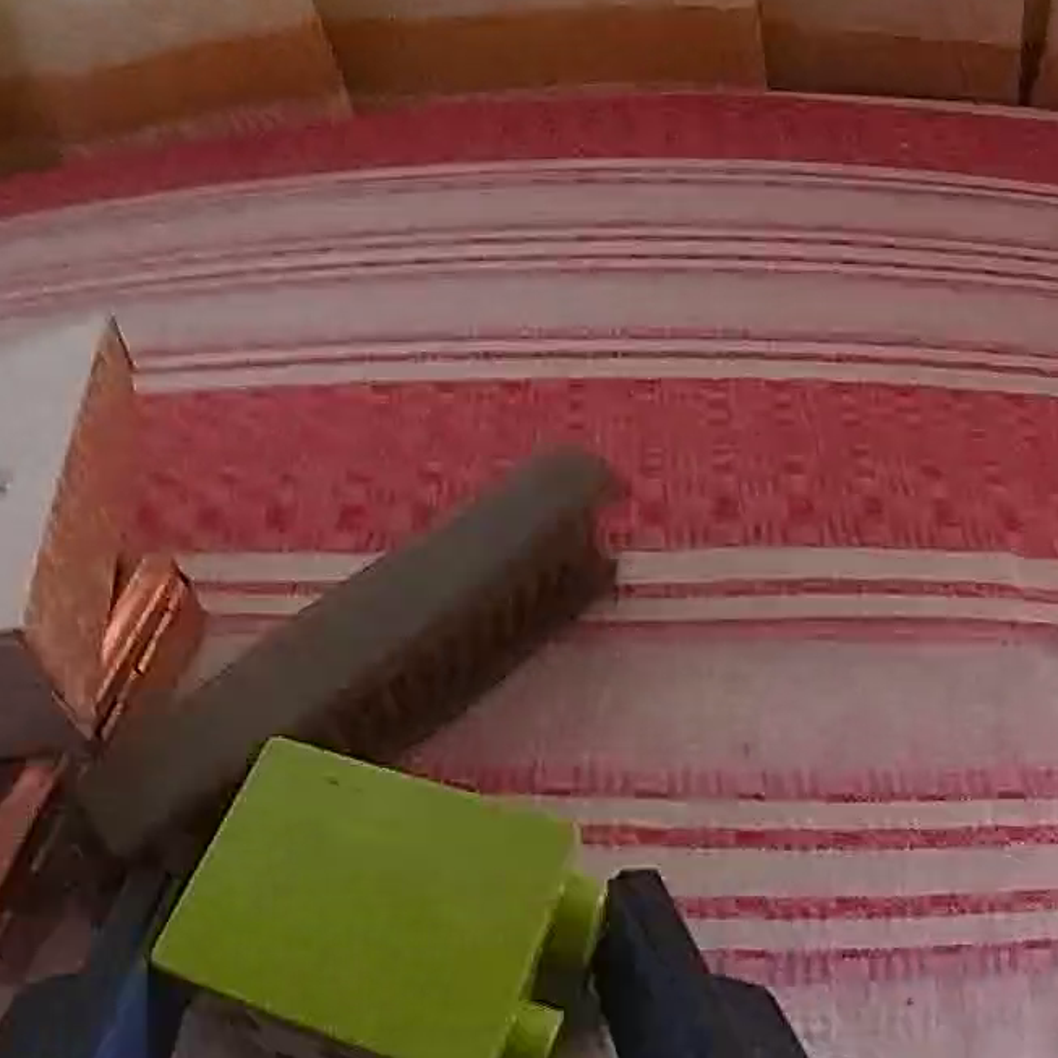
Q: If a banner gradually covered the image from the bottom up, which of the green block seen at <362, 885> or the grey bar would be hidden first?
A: The green block
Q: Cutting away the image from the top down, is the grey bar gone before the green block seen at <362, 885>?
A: Yes
